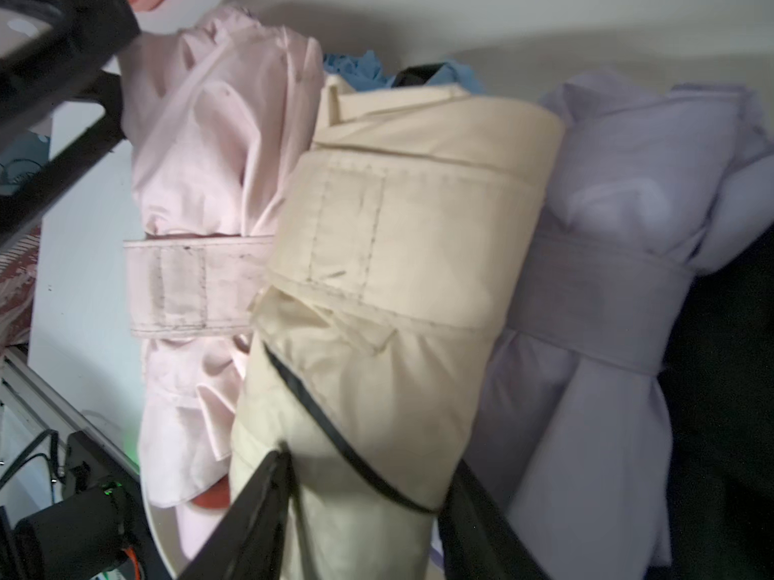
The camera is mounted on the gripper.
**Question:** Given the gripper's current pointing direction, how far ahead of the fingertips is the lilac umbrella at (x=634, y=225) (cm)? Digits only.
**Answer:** 2.2

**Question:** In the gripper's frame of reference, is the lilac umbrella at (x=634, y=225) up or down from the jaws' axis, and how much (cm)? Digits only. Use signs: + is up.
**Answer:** 5.9

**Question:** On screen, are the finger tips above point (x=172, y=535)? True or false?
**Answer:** True.

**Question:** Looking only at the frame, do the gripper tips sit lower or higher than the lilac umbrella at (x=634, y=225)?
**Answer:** Lower.

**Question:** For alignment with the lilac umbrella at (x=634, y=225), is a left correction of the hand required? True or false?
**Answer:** False.

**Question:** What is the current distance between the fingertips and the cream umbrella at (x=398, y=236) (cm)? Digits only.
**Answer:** 6.3

